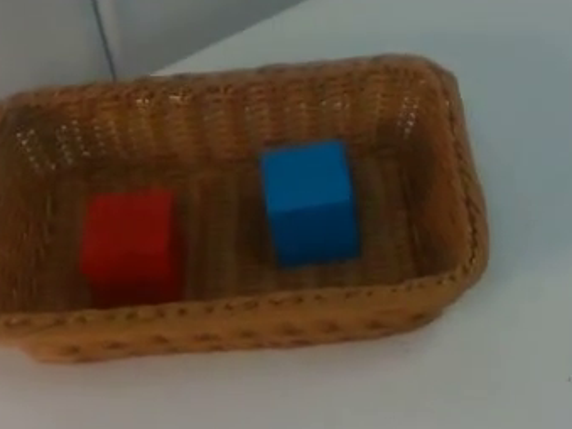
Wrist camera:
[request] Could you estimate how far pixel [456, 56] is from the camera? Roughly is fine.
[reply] Depth: 75 centimeters.
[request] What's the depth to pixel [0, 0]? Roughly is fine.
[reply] Looks like 70 centimeters.
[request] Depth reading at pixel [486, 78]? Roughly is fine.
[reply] About 73 centimeters from the camera.
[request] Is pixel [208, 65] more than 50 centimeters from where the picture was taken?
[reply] yes
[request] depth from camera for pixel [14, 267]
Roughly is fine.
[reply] Around 61 centimeters.
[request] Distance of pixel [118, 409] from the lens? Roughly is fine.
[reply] It's about 57 centimeters away.
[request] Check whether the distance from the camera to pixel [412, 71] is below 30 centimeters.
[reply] no
